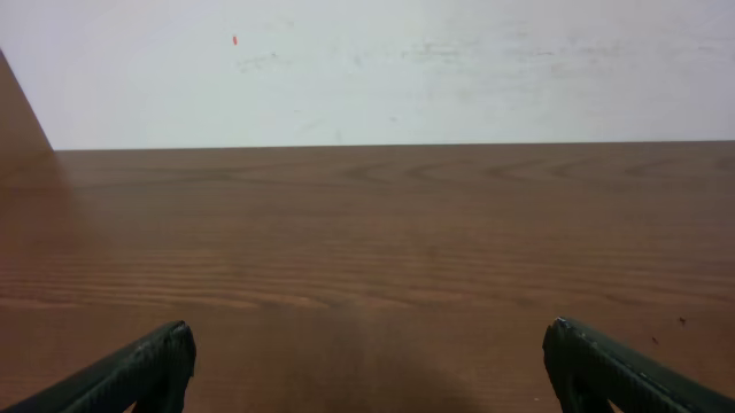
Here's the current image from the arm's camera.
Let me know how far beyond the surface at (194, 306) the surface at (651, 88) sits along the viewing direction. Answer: 22.3 centimetres
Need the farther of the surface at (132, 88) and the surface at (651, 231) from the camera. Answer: The surface at (132, 88)
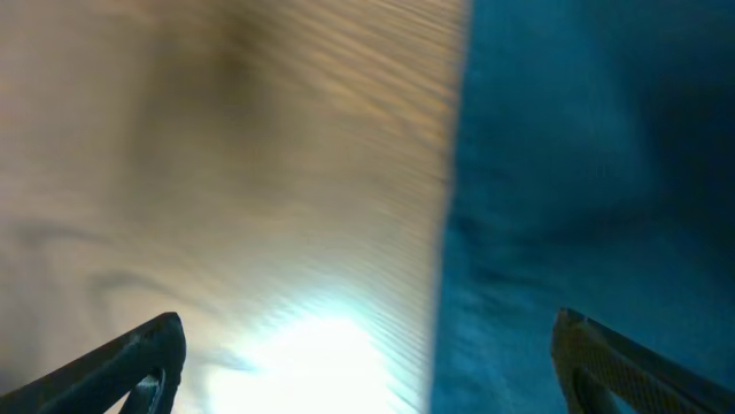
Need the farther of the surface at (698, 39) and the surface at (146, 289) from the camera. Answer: The surface at (146, 289)
